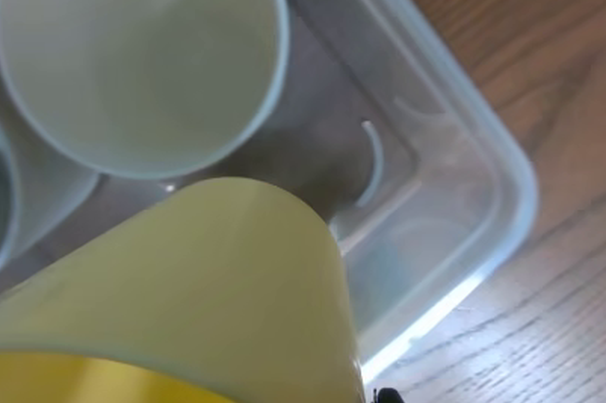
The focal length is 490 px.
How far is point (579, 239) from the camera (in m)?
0.238
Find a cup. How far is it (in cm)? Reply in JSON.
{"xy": [142, 52], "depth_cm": 14.4}
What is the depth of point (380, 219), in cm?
23.0
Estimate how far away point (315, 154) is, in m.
0.222
